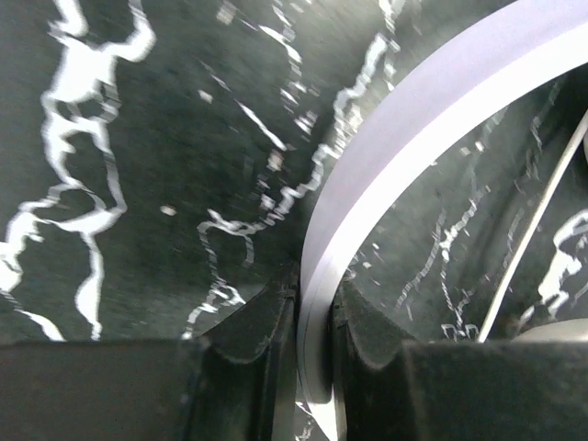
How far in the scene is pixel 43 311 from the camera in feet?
0.48

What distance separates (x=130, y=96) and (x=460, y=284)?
0.14 metres

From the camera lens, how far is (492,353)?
33mm

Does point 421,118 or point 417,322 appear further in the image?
point 417,322

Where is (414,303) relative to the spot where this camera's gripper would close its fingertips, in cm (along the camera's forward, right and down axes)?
(2.1, 4.5, 1.7)

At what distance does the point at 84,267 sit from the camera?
0.14 meters

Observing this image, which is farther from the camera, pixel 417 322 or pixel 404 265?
pixel 417 322

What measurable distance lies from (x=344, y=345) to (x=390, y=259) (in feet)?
0.24

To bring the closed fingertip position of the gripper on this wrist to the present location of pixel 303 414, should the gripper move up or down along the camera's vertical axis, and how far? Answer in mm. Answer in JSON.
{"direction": "down", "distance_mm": 82}

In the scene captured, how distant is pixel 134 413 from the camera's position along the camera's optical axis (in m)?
0.04

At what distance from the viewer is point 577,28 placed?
0.07 metres

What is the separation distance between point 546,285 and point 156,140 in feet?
0.58

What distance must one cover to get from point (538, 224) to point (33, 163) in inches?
7.05

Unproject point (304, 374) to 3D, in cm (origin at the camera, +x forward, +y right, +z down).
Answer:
(11.8, 0.3, 4.6)

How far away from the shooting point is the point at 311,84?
0.11m

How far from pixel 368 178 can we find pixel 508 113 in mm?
73

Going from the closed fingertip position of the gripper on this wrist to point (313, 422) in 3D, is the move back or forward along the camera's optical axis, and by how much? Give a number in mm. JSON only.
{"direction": "forward", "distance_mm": 60}

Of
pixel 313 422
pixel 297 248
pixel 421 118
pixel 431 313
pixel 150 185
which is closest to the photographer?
pixel 421 118

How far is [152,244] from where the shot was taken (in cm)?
13.7

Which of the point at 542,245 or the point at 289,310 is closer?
the point at 289,310

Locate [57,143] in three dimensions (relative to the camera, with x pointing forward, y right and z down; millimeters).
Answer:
(115, -66, -21)

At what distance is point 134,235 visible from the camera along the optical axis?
0.13 meters

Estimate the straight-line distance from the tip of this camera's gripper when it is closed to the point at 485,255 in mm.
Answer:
74

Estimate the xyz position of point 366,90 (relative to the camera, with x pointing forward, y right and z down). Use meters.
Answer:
(0.117, 0.022, -0.039)

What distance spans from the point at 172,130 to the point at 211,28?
30mm

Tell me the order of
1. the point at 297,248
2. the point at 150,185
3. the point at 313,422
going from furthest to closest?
the point at 313,422, the point at 297,248, the point at 150,185

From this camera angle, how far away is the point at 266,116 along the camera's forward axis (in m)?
0.12
